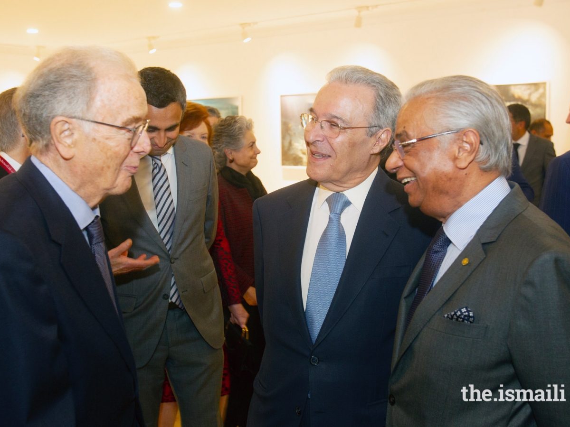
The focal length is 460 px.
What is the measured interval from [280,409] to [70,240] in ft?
3.27

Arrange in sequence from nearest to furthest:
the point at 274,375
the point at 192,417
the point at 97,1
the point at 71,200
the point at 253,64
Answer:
the point at 71,200
the point at 274,375
the point at 192,417
the point at 97,1
the point at 253,64

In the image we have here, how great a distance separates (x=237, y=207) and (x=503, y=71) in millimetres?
4841

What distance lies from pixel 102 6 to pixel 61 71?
6.30m

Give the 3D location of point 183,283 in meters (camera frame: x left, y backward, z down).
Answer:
(0.53, -2.41, 0.37)

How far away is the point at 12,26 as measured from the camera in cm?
783

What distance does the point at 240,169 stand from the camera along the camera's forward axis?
380cm

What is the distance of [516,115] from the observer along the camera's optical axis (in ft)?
19.0

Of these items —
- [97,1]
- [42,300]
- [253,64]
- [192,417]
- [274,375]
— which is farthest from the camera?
[253,64]

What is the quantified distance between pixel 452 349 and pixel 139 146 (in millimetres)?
1145

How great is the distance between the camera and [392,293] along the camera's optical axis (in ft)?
5.66

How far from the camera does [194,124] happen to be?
3.91 meters

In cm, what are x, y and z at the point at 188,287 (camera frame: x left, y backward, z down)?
(51, -243, 39)

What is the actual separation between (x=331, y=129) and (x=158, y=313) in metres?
1.27

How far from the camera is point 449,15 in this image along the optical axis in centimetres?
656

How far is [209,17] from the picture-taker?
24.0ft

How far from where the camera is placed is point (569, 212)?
2.53 meters

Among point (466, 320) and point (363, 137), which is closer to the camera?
point (466, 320)

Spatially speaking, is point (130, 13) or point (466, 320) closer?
point (466, 320)

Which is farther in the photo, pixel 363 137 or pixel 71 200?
pixel 363 137

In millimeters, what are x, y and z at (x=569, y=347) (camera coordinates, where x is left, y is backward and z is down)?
(-685, -1104, 322)

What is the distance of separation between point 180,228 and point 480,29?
19.0ft

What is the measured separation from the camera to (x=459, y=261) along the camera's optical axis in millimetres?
1346
